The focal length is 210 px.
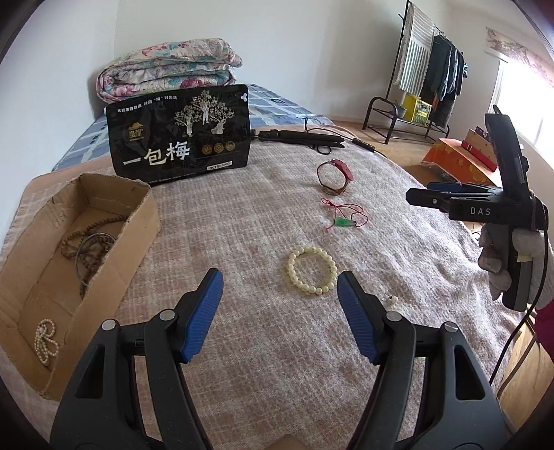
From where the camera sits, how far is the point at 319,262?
0.243 m

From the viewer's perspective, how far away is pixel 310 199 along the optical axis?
330 mm

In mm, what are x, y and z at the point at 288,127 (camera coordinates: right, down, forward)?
(31, -256, 569)

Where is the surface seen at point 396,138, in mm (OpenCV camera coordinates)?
(1178, -789, 1782)

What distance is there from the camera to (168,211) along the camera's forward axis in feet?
0.894

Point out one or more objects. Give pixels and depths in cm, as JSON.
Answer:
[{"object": "blanket", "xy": [242, 222], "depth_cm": 27.7}, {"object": "cardboard box", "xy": [139, 222], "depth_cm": 18.7}]

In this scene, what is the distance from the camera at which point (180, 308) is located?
0.079 meters

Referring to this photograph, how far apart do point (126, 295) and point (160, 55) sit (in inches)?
40.35

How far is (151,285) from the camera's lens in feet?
0.620

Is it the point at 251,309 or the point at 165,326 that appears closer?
the point at 165,326

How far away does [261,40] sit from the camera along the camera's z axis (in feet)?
3.838

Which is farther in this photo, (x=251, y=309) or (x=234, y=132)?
(x=234, y=132)

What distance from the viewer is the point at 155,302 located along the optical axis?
17.6 centimetres

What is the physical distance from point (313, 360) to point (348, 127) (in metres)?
2.032

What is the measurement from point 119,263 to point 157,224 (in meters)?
0.087

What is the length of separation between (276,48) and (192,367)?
181.5 cm

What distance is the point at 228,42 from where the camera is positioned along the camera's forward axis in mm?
1092

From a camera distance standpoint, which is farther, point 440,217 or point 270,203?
point 440,217
